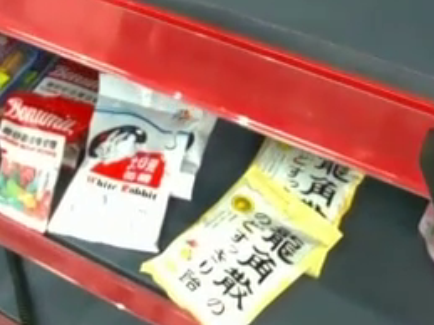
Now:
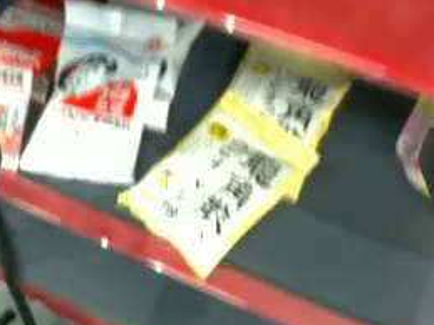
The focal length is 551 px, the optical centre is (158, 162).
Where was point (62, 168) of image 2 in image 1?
[88, 232]
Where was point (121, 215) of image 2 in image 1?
[143, 282]
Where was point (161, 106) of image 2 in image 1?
[187, 177]
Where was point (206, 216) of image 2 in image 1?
[228, 289]
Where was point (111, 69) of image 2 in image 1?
[140, 140]
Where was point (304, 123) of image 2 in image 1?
[326, 200]
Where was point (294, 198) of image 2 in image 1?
[316, 274]
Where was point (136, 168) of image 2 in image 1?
[160, 237]
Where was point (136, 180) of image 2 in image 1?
[160, 249]
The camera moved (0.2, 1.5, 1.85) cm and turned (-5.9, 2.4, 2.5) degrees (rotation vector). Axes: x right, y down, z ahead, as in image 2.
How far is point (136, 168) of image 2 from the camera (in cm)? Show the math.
In image 1: (160, 237)
Lens distortion: small
With the camera's turn undone = (160, 237) rotated by (5.9, -2.4, -2.5) degrees = (139, 180)
Shift in y = 180 - 168 = 12 px
Pixels from centre = 180 - 162 = 18 px
Depth = (focal length × move down - pixels from centre × move ahead) / shift = (551 × 1.5 - 18 × 1.85) / 12 = (826.5 - 33.3) / 12 = 793.2 / 12 = 66.1 cm
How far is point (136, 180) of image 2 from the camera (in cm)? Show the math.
In image 1: (160, 249)
Lens distortion: small
With the camera's turn undone = (160, 249) rotated by (5.9, -2.4, -2.5) degrees = (140, 192)
Shift in y = 192 - 180 = 12 px
Pixels from centre = 192 - 162 = 30 px
Depth = (focal length × move down - pixels from centre × move ahead) / shift = (551 × 1.5 - 30 × 1.85) / 12 = (826.5 - 55.5) / 12 = 771 / 12 = 64.2 cm
